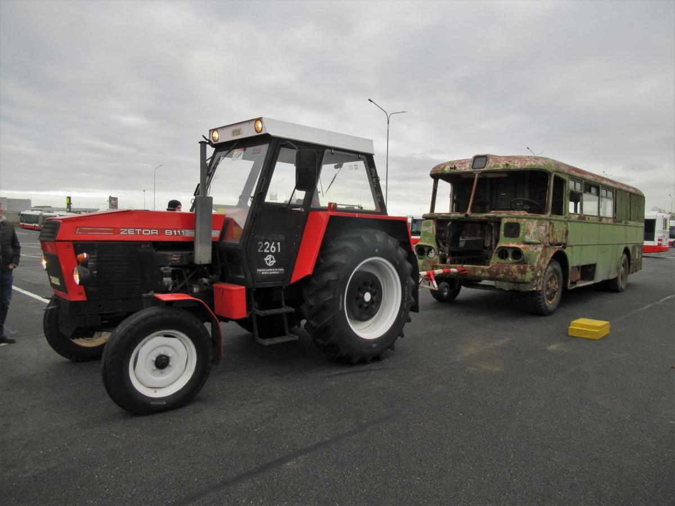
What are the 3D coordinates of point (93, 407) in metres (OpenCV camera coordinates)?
(-2.01, 1.27, 3.85)

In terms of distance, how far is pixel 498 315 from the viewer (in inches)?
322

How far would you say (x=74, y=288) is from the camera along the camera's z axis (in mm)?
3895

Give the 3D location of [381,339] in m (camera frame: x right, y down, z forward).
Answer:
(0.49, 0.95, 5.18)

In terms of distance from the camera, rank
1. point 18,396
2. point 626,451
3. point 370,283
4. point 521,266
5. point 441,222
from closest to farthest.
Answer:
point 626,451, point 18,396, point 370,283, point 521,266, point 441,222

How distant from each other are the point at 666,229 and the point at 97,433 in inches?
1311

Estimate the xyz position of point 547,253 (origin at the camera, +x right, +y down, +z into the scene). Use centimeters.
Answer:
(355, 0, 791)

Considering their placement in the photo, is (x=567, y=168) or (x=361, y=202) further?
(x=567, y=168)

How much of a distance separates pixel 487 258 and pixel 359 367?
5.09 m

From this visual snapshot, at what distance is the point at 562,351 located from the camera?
5789 millimetres

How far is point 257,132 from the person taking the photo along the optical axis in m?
4.46

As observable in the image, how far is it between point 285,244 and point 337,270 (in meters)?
0.58

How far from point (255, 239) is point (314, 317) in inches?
38.5

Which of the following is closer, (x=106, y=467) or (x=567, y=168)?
(x=106, y=467)

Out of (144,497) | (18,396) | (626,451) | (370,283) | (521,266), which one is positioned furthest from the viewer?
(521,266)

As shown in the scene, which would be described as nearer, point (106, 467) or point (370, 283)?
point (106, 467)

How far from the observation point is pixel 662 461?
10.3 feet

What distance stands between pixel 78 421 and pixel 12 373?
172 cm

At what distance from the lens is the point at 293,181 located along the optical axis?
479cm

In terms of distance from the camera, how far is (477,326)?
721 centimetres

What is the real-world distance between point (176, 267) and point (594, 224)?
8.59 meters

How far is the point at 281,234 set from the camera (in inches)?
183

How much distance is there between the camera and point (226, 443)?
3.26 m
